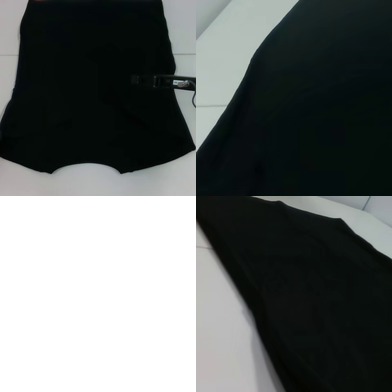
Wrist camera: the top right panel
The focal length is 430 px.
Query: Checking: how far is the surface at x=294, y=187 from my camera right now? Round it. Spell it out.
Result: Forty-one centimetres.
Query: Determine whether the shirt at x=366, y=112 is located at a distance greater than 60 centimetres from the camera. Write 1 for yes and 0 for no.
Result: 0
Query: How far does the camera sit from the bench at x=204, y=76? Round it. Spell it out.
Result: Seventy-two centimetres.
